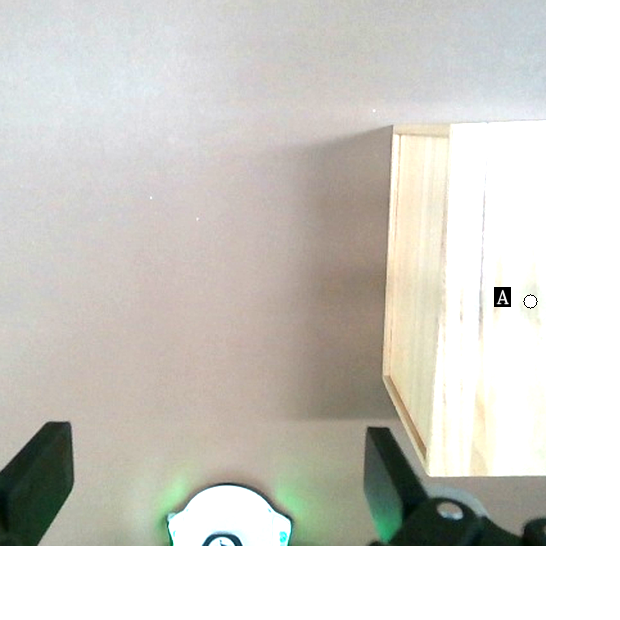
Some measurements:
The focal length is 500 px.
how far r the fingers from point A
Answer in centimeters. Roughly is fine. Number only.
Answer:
39
